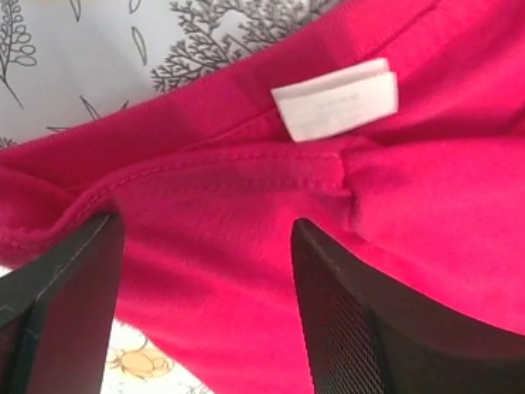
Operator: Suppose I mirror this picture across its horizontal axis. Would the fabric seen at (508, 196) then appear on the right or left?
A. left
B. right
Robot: B
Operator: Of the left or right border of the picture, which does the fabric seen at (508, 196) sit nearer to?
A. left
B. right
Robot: B
